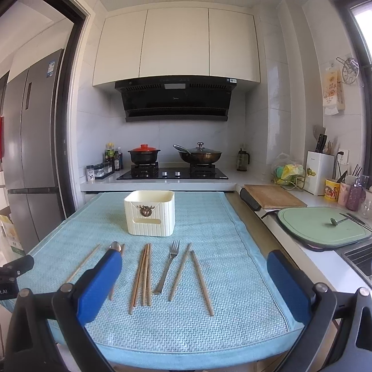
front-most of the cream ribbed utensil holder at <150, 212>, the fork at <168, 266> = fork
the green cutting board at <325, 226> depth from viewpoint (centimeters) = 43.2
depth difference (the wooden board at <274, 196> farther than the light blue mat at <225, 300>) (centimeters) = 42.0
